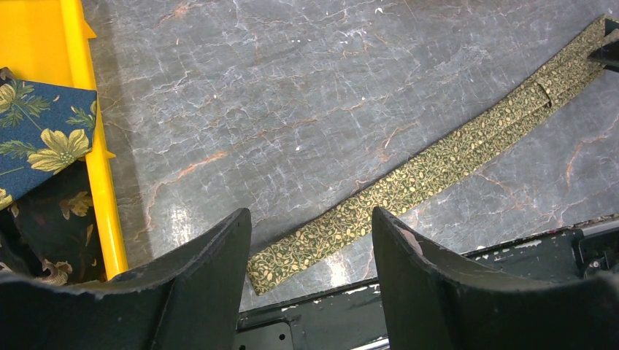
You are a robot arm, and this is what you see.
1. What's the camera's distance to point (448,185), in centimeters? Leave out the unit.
39.9
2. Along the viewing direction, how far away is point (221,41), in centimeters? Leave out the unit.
35.4
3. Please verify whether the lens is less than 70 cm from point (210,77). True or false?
true
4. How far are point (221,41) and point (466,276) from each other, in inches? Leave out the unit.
14.2
